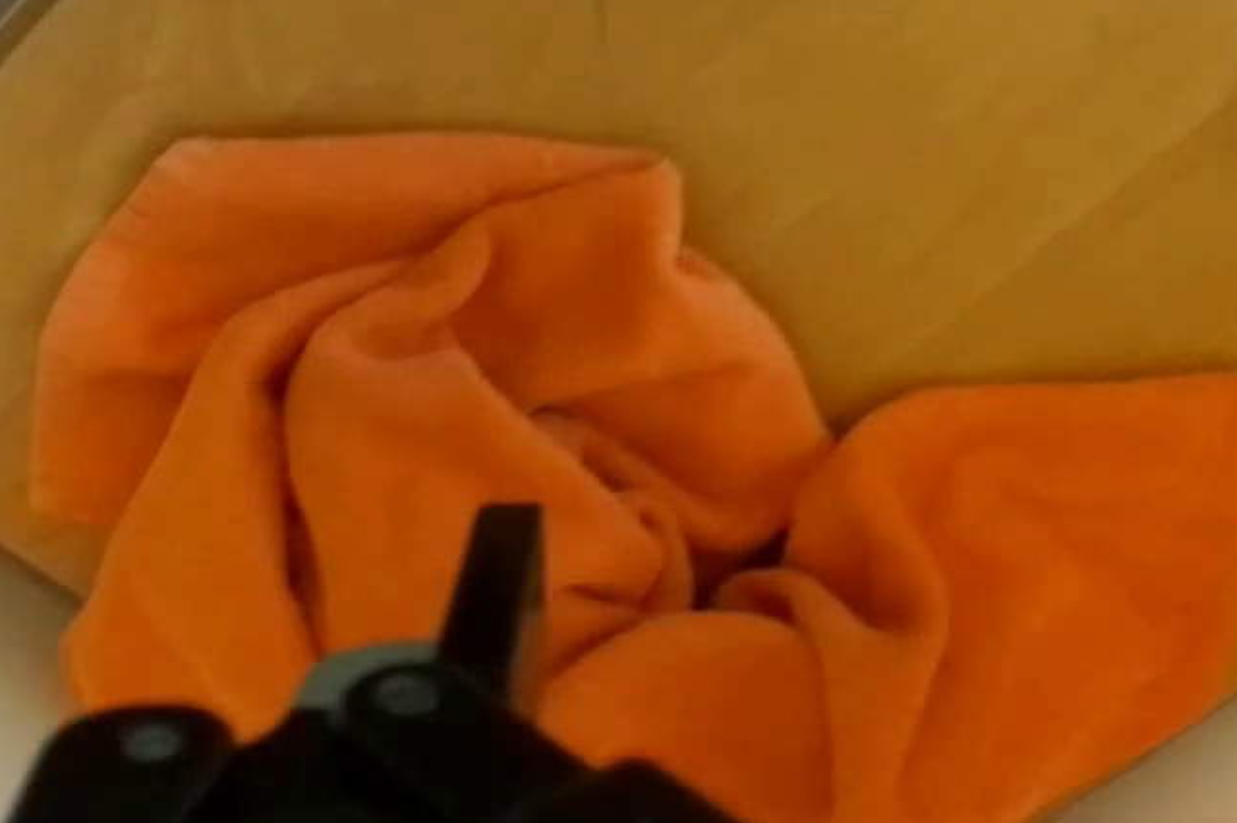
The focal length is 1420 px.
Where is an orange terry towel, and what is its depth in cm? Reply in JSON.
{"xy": [391, 329], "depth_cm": 41.2}
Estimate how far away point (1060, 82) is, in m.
0.433
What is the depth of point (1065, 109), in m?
0.437
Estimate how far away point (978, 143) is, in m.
0.442
